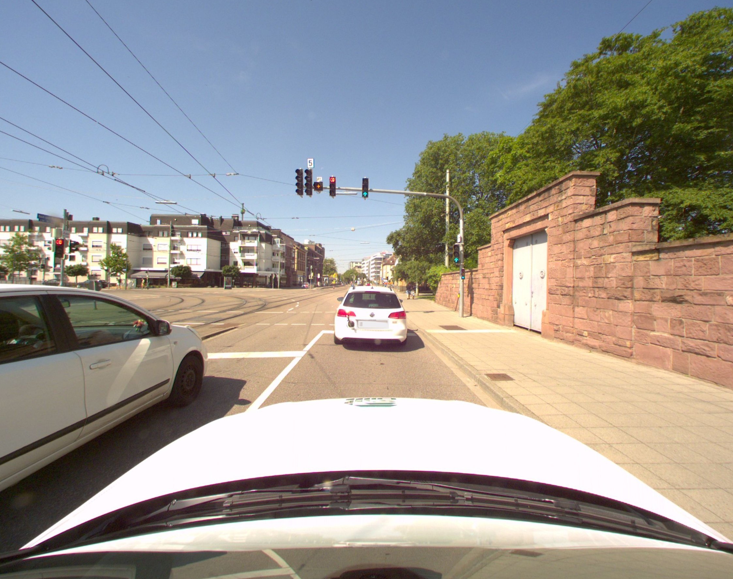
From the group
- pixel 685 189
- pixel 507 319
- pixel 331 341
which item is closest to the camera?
pixel 331 341

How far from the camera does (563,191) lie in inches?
291

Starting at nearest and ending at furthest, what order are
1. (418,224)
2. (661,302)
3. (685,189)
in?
(661,302) < (685,189) < (418,224)

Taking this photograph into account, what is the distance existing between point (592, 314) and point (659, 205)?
24.1 ft

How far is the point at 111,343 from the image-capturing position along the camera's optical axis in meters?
2.88

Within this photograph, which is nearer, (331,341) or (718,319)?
(718,319)

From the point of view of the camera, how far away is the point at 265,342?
26.2 feet

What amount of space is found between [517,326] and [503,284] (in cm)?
150

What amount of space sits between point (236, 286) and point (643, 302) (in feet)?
224

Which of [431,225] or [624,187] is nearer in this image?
[624,187]

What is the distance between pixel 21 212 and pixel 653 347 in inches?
2005

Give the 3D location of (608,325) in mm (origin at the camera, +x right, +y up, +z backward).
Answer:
(4648, -671, -6121)

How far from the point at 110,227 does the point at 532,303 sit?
248 ft

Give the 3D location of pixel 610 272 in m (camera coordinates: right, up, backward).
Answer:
(4.64, 0.33, -6.02)

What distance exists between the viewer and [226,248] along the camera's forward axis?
70.0 meters

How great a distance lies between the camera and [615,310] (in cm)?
591

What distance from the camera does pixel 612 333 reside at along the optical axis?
5964 mm

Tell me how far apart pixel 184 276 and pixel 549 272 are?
64.7m

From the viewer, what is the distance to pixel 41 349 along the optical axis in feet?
8.11

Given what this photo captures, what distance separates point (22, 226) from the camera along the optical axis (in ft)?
197

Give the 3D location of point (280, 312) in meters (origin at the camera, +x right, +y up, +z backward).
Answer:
(-4.34, -1.14, -16.05)

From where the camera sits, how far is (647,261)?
17.2 feet
